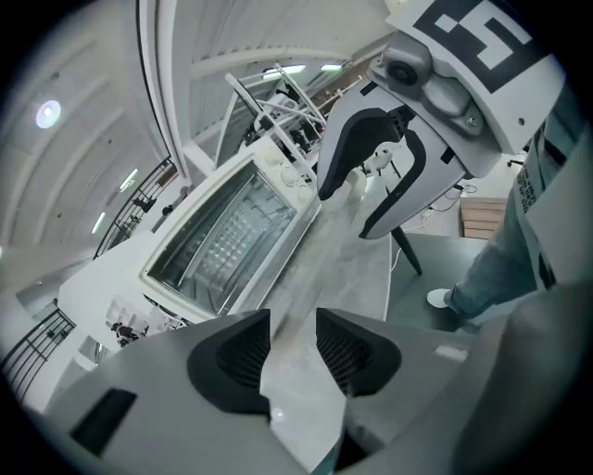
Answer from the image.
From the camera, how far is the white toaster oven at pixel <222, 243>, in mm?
About 467 millimeters
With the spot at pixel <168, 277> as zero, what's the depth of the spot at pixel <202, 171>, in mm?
About 2194 millimeters
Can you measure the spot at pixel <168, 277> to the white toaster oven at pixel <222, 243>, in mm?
About 267 millimeters
